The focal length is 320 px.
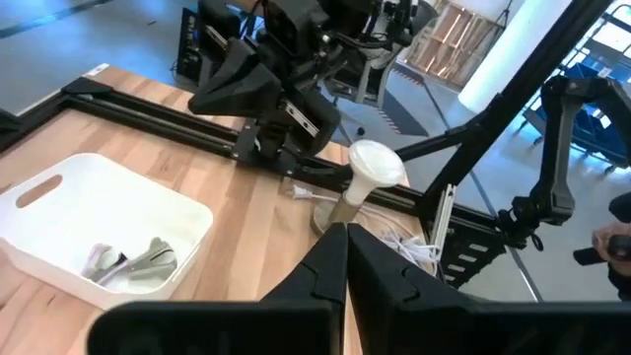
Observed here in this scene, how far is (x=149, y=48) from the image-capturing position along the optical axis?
2551mm

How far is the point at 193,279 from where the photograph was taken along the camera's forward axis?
0.42 metres

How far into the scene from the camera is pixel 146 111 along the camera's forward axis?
0.62 meters

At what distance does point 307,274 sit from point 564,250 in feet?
10.50

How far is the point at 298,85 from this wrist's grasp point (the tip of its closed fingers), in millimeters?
240

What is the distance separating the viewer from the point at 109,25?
260.9 centimetres

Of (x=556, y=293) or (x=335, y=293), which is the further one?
(x=556, y=293)

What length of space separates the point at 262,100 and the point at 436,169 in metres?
2.40

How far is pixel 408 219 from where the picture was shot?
0.69 meters

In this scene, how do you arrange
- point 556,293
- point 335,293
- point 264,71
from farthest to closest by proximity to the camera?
1. point 556,293
2. point 264,71
3. point 335,293

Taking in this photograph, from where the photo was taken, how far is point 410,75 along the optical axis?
14.828 feet

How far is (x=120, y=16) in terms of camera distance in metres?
2.80

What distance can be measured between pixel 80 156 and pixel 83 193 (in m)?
0.06

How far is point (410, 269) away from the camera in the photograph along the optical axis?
0.07 m

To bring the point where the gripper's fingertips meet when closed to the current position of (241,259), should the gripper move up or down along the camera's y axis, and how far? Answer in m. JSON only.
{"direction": "down", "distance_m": 0.097}

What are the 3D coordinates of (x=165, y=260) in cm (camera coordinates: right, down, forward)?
(-19.9, 10.5, 41.4)

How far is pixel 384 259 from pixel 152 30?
3.39 meters

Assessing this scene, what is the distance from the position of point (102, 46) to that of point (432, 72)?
13.610ft

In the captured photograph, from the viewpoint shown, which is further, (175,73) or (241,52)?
(175,73)

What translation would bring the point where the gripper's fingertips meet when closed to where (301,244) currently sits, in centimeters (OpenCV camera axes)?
(-3.7, 8.6, 42.3)

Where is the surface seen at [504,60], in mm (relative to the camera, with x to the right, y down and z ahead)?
(2326, -1495, 3942)

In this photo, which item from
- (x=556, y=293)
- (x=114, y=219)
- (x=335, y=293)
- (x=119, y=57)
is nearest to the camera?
(x=335, y=293)

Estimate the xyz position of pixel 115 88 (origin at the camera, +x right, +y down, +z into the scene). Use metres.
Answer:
(-0.419, -0.192, 0.657)

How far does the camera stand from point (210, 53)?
354 millimetres

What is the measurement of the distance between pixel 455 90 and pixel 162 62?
4035 mm

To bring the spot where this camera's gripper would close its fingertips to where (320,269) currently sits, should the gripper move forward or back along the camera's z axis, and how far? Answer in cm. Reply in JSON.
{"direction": "back", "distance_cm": 3.9}
